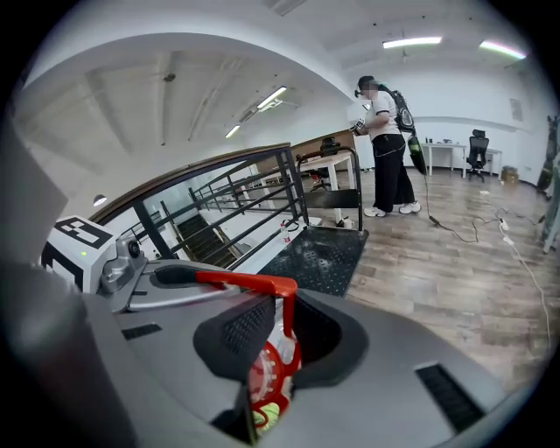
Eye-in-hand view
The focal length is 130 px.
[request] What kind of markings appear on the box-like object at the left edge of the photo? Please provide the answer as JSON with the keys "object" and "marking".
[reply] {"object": "box-like object at the left edge", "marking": "bold black geometric shapes on a white background"}
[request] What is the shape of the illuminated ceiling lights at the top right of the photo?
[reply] The illuminated ceiling lights are long, narrow strips.
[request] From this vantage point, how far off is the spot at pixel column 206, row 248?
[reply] 4.54 meters
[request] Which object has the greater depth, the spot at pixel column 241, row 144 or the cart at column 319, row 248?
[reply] the spot at pixel column 241, row 144
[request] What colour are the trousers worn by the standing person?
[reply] Black
